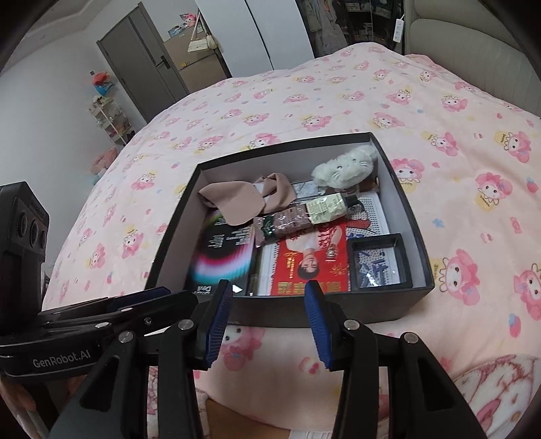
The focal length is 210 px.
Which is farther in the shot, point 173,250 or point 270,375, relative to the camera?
point 173,250

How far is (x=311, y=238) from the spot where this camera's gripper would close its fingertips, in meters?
0.140

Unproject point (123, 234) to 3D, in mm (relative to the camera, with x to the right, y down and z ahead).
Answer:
(-370, 9, 442)

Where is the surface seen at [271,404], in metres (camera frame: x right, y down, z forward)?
(0.005, 0.206, 0.184)

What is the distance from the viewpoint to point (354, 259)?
216mm

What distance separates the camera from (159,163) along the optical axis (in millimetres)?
583

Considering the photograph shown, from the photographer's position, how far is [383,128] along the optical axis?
37.7cm

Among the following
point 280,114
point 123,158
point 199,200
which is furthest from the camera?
point 123,158

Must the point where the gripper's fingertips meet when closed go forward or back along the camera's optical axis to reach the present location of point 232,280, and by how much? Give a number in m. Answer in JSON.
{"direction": "forward", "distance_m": 0.122}

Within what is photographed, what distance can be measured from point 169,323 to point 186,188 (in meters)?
0.236

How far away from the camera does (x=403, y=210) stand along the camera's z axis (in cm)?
18.2

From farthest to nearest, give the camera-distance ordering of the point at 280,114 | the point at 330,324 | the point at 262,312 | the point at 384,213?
the point at 280,114, the point at 384,213, the point at 262,312, the point at 330,324

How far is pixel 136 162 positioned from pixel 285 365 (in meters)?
0.737

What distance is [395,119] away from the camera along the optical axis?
38.3cm

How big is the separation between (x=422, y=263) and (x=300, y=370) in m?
0.175

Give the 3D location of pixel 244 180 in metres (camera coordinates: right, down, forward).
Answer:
(-0.039, -0.086, 0.345)

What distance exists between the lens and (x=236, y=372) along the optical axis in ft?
0.719

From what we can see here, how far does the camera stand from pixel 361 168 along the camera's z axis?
0.781ft

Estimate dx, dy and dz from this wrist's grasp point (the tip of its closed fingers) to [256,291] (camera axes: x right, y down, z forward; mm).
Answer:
(-14, 34, 108)

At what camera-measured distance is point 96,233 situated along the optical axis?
1.607ft

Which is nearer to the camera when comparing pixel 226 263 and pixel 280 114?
pixel 226 263

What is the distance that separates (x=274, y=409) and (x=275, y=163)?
0.344 metres

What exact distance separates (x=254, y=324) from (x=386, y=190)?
237 mm

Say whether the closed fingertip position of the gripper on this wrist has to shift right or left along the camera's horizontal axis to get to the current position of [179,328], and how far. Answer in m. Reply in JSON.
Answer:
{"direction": "left", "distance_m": 0.037}

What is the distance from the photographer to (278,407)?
7.09 inches

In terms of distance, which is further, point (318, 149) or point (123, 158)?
point (123, 158)

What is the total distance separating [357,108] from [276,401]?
2.099 feet
